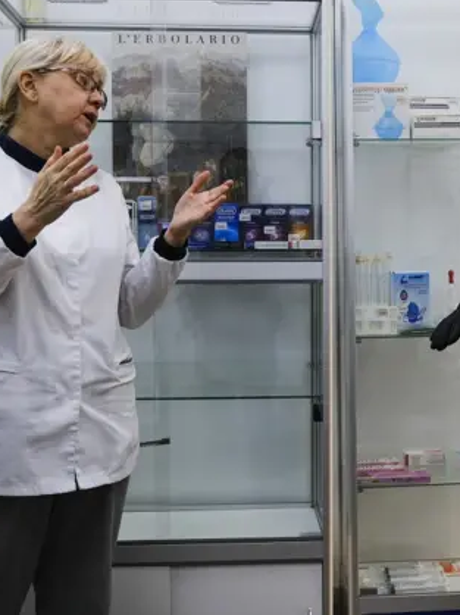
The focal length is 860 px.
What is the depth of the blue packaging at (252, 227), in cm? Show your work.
Opposite edges: (251, 204), (250, 249)
Actual span: about 12.8 cm
Apparent span = sqrt((251 - 250)^2 + (249 - 204)^2) = 45 px
Distance = focal length * actual span / apparent span = 860 * 12.8 / 45 = 244.6 cm
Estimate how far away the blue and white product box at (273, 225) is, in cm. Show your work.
Opposite edges: (275, 204), (275, 240)
Actual span: about 10.3 cm
Apparent span = 240 - 204 = 36 px
Distance = focal length * actual span / apparent span = 860 * 10.3 / 36 = 246.1 cm
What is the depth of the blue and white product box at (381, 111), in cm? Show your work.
Opposite edges: (352, 109), (410, 109)
Actual span: about 15.8 cm
Apparent span = 410 - 352 = 58 px
Distance = focal length * actual span / apparent span = 860 * 15.8 / 58 = 234.3 cm
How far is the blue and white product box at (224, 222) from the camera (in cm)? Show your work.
Opposite edges: (225, 203), (226, 247)
Actual span: about 12.7 cm
Apparent span = sqrt((226 - 225)^2 + (247 - 203)^2) = 44 px
Distance = focal length * actual span / apparent span = 860 * 12.7 / 44 = 248.2 cm
